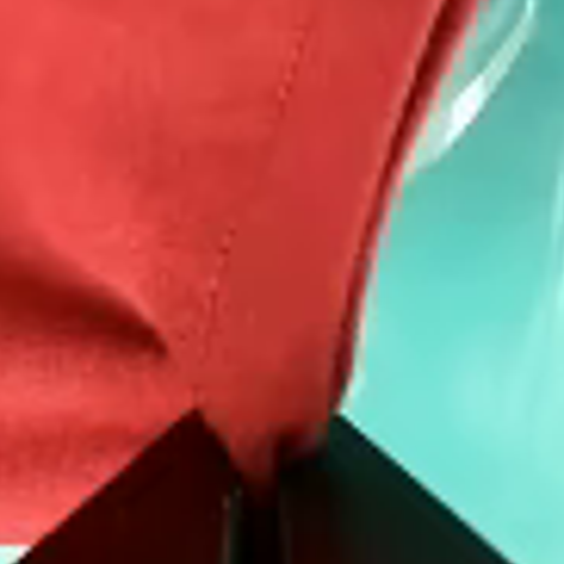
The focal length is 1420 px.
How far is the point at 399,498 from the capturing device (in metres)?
0.132

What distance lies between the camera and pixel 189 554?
0.120 meters

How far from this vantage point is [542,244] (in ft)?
0.759

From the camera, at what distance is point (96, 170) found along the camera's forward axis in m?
0.219

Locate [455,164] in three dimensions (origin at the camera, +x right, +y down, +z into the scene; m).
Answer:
(0.027, -0.019, 0.226)

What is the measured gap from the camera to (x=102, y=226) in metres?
0.221

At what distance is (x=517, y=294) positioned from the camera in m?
0.237

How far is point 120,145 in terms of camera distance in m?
0.218

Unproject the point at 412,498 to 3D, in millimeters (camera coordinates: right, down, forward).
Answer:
(12, 20, 132)

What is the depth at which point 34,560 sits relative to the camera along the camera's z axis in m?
0.118

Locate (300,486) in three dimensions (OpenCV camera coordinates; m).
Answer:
(0.002, 0.019, 0.136)

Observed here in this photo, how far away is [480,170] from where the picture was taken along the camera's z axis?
22.6 centimetres
